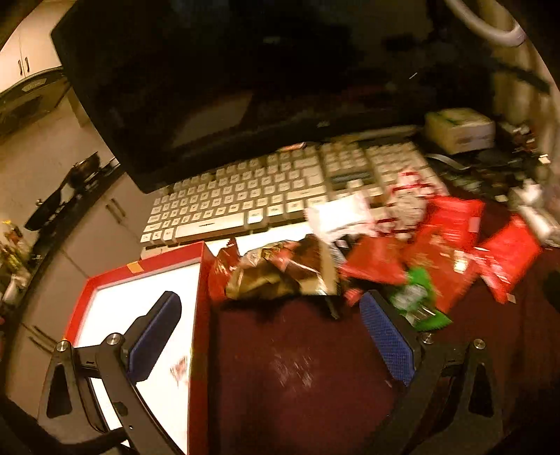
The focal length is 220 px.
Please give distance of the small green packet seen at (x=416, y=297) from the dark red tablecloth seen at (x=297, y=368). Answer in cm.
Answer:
approximately 10.4 cm
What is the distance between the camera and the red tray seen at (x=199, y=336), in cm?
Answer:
approximately 15.6 cm
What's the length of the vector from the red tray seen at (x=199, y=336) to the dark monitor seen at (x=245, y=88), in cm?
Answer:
approximately 29.0 cm
